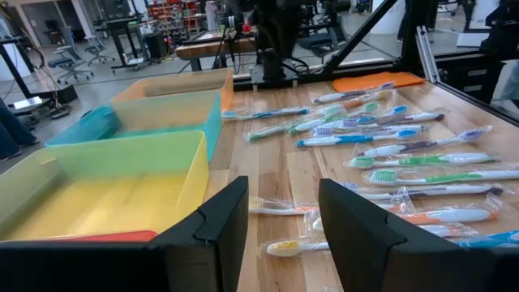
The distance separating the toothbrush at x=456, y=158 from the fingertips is 38 centimeters.
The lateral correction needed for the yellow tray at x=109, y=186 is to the left.
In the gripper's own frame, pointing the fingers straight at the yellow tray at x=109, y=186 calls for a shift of 25 centimeters to the left and 14 centimeters down.
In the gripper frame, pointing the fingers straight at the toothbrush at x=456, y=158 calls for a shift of 27 centimeters to the right and 9 centimeters down.
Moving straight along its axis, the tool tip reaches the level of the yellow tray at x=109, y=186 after 27 centimeters.
